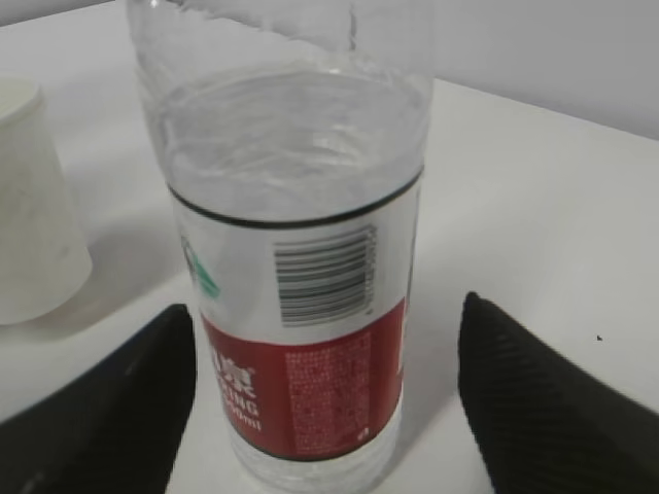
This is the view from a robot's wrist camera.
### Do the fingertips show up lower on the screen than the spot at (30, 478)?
no

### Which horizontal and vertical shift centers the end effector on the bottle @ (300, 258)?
6 millimeters left, 25 millimeters up

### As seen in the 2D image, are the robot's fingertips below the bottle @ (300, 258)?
yes

